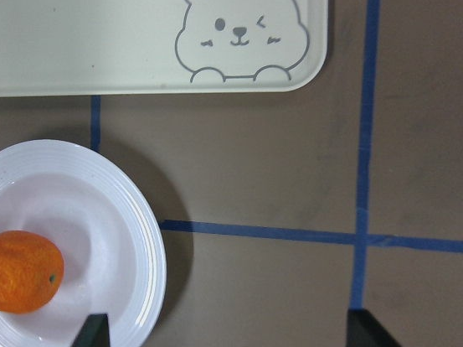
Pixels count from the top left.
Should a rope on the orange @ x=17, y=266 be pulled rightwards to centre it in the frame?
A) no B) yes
B
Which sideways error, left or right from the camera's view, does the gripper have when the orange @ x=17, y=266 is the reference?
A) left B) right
B
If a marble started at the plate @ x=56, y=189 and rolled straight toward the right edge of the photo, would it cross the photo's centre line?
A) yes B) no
A
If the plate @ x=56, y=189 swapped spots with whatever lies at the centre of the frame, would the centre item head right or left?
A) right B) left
B
